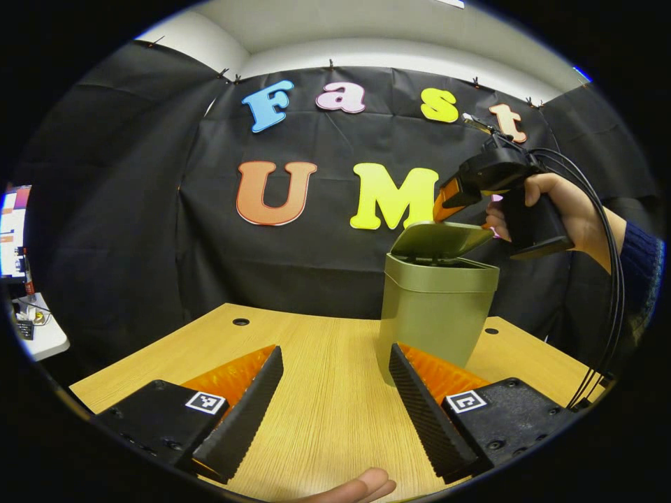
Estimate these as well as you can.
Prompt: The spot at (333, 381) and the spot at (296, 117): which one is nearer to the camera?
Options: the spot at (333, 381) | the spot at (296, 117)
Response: the spot at (333, 381)

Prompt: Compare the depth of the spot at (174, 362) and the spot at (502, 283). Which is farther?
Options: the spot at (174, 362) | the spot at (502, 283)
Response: the spot at (502, 283)

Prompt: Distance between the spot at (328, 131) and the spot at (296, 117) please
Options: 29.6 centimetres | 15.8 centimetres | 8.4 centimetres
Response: 15.8 centimetres

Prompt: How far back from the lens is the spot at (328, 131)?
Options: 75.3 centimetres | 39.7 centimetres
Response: 75.3 centimetres

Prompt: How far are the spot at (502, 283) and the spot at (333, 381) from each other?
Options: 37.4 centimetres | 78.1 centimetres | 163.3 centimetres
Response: 78.1 centimetres

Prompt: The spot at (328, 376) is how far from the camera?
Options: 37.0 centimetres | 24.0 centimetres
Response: 37.0 centimetres

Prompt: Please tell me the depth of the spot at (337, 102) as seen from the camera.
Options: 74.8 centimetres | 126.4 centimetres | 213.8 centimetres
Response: 74.8 centimetres

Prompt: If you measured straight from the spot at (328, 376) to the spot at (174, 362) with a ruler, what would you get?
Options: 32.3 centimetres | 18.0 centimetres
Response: 32.3 centimetres

